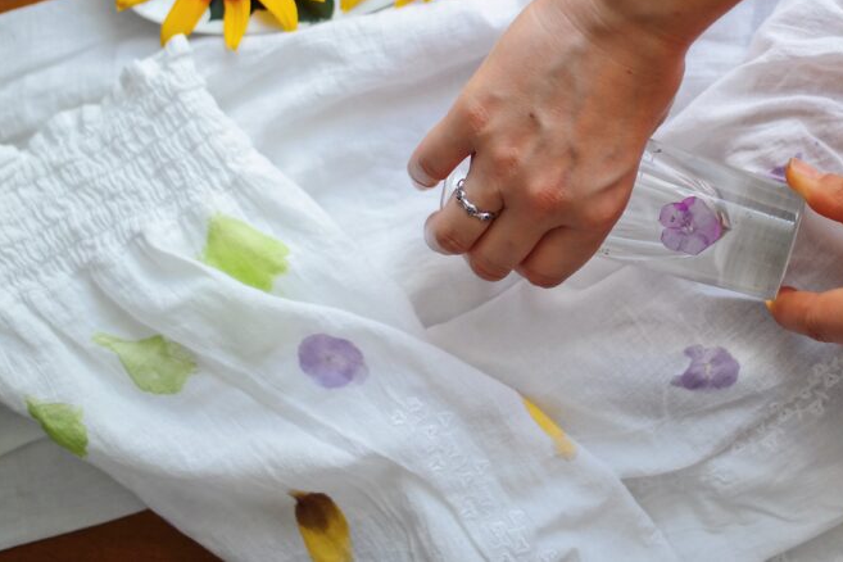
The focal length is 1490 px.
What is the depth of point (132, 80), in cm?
58.9
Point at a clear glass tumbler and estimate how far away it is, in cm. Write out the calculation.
Location: (701, 222)
Endpoints: (452, 175), (796, 240)
Size in the image = sqrt((796 - 452)^2 + (240 - 175)^2) = 350 px
Actual size ≈ 13.4 cm
Distance = focal length * actual size / size in the image = 1490 * 13.4 / 350 = 57.0 cm
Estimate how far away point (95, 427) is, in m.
0.566
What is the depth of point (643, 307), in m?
0.589
